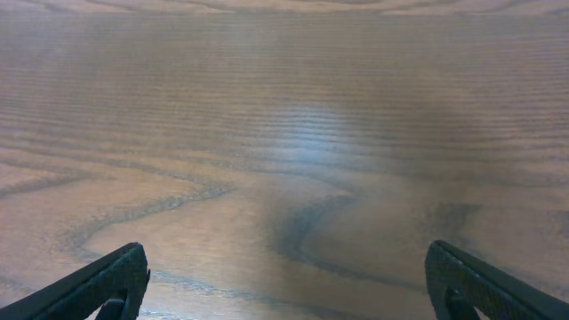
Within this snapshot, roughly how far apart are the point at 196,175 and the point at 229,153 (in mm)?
28

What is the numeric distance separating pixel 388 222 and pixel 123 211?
0.174 metres

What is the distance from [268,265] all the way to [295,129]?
9.7 centimetres

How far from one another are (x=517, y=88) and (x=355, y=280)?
0.193m

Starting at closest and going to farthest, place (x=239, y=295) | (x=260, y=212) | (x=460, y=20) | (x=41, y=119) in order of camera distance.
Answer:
(x=239, y=295) < (x=260, y=212) < (x=41, y=119) < (x=460, y=20)

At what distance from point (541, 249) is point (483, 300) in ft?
0.471

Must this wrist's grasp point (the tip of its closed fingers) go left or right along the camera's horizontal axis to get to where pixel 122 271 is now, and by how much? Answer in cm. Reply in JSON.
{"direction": "left", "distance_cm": 4.5}

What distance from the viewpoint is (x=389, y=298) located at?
0.161m

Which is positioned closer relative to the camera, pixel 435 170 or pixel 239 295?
pixel 239 295

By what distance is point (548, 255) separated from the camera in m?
0.165

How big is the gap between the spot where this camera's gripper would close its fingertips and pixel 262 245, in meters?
0.086

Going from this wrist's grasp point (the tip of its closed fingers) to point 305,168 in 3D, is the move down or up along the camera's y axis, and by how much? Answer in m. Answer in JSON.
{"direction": "up", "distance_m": 0.028}

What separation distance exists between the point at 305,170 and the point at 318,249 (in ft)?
0.174

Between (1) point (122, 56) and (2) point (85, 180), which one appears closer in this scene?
(2) point (85, 180)

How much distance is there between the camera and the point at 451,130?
8.10 inches

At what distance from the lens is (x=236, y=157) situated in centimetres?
20.6

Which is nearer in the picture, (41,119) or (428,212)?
(428,212)

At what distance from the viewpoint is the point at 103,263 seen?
0.250 ft

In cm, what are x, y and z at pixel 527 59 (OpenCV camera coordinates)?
(19.8, -8.0, 23.0)

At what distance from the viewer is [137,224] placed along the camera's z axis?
7.41 inches

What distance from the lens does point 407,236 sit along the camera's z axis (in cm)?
17.5

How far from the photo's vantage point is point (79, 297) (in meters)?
0.065

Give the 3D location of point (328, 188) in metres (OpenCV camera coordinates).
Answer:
(0.031, 0.019, 0.192)

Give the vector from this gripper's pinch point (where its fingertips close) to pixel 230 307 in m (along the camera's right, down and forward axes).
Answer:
(-0.029, 0.050, 0.069)

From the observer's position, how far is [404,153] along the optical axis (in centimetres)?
20.0

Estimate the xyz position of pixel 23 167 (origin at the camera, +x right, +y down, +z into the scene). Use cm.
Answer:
(-19.3, 0.7, 21.3)

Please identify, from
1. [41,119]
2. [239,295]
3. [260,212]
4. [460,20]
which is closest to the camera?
[239,295]
